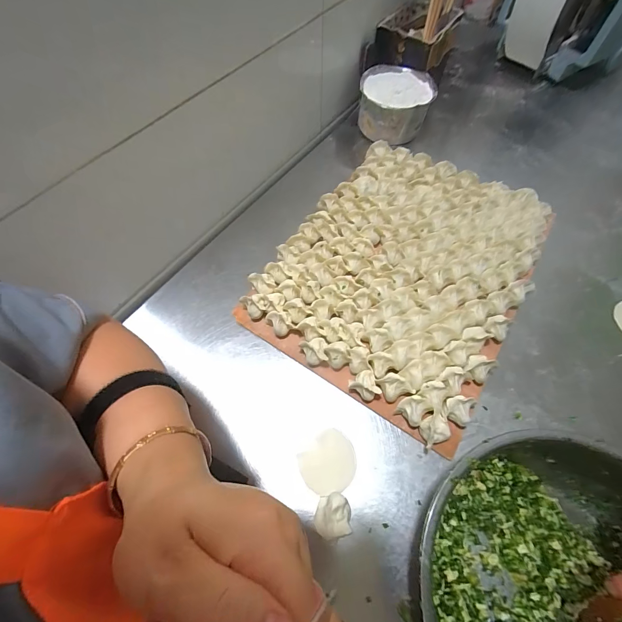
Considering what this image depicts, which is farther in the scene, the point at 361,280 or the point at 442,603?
the point at 361,280

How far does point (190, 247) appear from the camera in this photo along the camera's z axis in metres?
0.539

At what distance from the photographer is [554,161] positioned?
0.652 metres

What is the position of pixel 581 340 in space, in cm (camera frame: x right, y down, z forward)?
(39.5, 4.4, 46.2)

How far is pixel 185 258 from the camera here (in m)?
0.540

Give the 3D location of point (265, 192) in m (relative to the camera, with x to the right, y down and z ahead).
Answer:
(-0.089, -0.232, 0.622)

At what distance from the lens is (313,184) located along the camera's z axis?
64.7 centimetres

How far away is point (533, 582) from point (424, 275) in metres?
0.372

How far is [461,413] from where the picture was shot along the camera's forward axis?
0.388 metres

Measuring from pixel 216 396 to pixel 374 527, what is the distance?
252 mm

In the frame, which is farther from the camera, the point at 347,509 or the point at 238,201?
the point at 238,201

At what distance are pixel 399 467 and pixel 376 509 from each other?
0.178ft

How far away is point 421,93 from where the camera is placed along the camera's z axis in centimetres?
61.5

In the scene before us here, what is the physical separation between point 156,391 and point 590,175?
2.714 ft

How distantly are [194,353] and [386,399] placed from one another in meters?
0.276

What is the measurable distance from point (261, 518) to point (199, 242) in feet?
1.603

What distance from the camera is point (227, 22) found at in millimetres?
492

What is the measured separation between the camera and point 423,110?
2.051 feet

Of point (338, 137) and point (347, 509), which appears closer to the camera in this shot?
point (347, 509)

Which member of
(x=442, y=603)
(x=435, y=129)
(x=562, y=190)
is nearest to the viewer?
(x=442, y=603)

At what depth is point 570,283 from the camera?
19.73 inches

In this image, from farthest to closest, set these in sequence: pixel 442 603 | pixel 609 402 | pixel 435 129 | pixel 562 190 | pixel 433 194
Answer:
pixel 435 129, pixel 562 190, pixel 433 194, pixel 609 402, pixel 442 603

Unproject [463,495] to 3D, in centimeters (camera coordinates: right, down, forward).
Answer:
(17.2, 20.9, 35.8)
